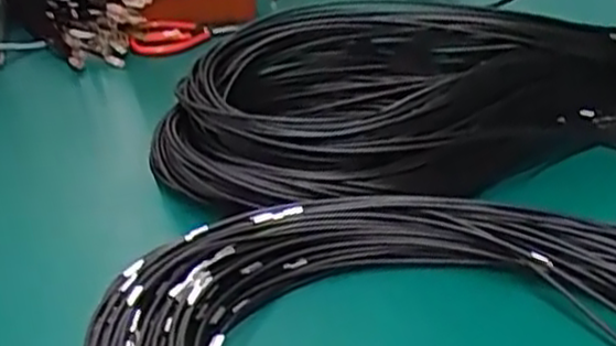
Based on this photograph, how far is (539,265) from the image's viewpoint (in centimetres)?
54.4

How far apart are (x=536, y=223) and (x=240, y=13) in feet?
1.86

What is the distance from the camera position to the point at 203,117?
2.037 ft

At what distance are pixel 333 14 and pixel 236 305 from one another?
0.33 m

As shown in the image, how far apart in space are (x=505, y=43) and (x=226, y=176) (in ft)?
0.96

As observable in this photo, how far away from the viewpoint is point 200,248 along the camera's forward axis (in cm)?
53.3

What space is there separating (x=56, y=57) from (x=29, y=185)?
0.27 meters

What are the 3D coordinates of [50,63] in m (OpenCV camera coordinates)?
(-0.271, -0.115, 0.862)

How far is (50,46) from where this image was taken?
2.812ft

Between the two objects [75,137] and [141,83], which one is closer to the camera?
[141,83]

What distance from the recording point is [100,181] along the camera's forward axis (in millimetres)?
1016

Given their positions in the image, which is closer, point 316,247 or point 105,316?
point 105,316

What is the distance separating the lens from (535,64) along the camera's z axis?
663 mm

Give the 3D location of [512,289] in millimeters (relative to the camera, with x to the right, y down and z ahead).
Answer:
(137, 78, 534)

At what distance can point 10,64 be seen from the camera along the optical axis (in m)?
0.84

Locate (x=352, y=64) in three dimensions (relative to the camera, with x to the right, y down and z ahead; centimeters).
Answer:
(4.1, -10.1, 75.1)

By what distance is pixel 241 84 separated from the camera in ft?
2.29

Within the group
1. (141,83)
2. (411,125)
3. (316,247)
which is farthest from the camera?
(141,83)

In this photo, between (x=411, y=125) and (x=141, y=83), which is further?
(x=141, y=83)

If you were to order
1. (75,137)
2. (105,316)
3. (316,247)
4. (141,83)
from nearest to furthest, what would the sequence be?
(105,316) < (316,247) < (141,83) < (75,137)

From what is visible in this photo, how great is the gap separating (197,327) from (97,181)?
1.944ft

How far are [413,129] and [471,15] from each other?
5.38 inches

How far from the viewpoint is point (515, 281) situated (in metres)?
0.54
